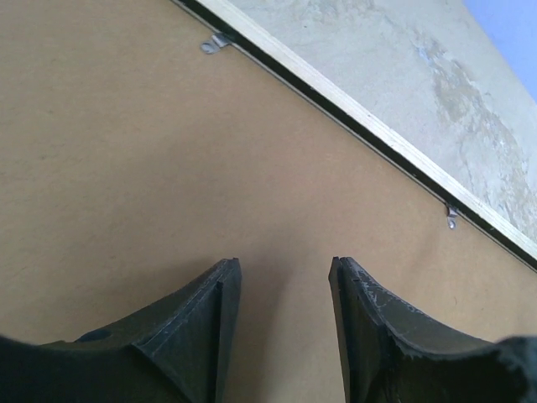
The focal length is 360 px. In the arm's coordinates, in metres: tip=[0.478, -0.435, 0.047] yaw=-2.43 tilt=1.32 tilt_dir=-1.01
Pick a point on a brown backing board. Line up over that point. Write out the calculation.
Brown backing board: pixel (145, 164)
Spot straight below the gripper: (265, 277)
Offset right in the image ~ -0.060 m
Offset up in the image ~ 0.040 m
Image right, in the arm's axes = (cos(yaw), sin(yaw)) = (cos(-2.43), sin(-2.43)) = (-0.757, -0.653)
Image up, in the arm's axes = (-sin(yaw), cos(yaw)) = (0.653, -0.757)
Move = offset right * image right + offset up * image up = -0.060 * (-0.757, -0.653) + 0.040 * (0.653, -0.757) = (0.072, 0.009) m
Target = tip + move = (0.478, -0.435) + (0.072, 0.009) = (0.550, -0.426) m
Distance to move = sqrt(0.072**2 + 0.009**2) = 0.073 m
Lined up to begin with (within 0.02 m)? 0.073 >= 0.02, so no
